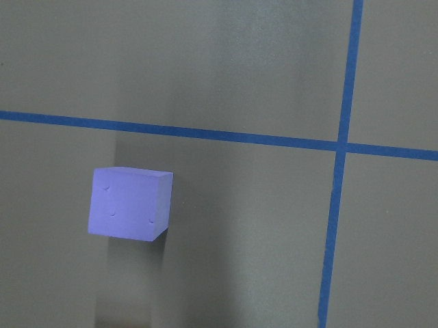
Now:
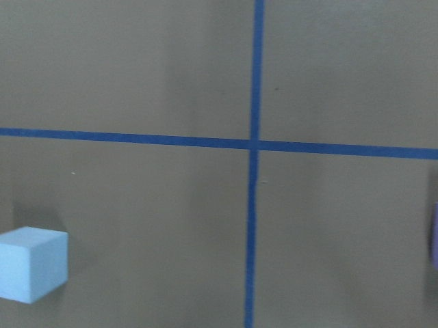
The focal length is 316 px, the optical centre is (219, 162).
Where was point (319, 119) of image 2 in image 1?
[71, 98]
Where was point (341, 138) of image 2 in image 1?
[89, 114]
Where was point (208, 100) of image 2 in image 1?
out of view
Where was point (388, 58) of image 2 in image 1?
[124, 46]
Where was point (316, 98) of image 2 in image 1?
[68, 79]
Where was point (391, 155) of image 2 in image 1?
[128, 129]
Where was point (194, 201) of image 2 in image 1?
out of view
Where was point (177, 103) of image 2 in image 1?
out of view
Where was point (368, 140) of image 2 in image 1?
[110, 116]
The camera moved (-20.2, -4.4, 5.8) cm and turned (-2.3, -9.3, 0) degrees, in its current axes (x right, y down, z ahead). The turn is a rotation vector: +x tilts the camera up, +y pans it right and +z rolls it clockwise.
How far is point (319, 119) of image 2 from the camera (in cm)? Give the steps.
In image 1: (71, 98)
Lens distortion: small
With the camera's turn undone = (71, 98) rotated by (2.3, 9.3, 0) degrees = (129, 89)
Parallax in x = 129 - 319 = -190 px
Pixels from centre = 129 - 219 = -90 px
Depth = (focal length * move right - pixels from centre * move ahead) / parallax = (316 * (-20.2) - (-90) * 5.8) / (-190) = (-6383.2 - (-522)) / (-190) = -5861.2 / (-190) = 30.8 cm
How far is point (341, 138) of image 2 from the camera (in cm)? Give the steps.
In image 1: (89, 114)
Lens distortion: small
With the camera's turn undone = (89, 114) rotated by (2.3, 9.3, 0) degrees = (145, 104)
Parallax in x = 145 - 341 = -196 px
Pixels from centre = 145 - 219 = -74 px
Depth = (focal length * move right - pixels from centre * move ahead) / parallax = (316 * (-20.2) - (-74) * 5.8) / (-196) = (-6383.2 - (-429.2)) / (-196) = -5954 / (-196) = 30.4 cm
